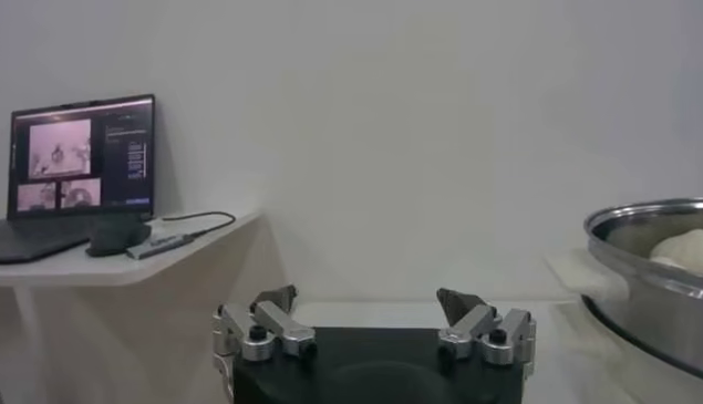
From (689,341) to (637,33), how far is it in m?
0.538

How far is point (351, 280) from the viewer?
732mm

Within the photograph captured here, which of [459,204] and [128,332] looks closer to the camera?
[459,204]

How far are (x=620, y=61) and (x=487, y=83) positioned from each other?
0.207 m

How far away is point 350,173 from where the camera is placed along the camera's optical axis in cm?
70.5

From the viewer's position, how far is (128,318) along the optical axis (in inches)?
34.19

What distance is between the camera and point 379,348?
6.08 inches

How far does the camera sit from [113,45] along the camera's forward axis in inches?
30.75

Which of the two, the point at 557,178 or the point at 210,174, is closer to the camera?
the point at 557,178

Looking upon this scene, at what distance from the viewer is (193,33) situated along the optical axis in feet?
2.423

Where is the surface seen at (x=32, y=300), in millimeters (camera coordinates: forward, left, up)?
(929, 818, -253)

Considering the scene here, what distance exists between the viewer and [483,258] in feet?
2.205

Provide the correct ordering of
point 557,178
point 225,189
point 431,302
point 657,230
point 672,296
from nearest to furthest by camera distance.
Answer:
1. point 672,296
2. point 657,230
3. point 557,178
4. point 431,302
5. point 225,189

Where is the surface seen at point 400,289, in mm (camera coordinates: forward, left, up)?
(713, -96, -171)

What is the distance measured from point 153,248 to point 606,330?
0.514 meters

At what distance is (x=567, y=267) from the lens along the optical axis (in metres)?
0.336

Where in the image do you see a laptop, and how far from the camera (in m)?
[76, 182], 0.778 m

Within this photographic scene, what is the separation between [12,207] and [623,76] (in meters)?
1.237
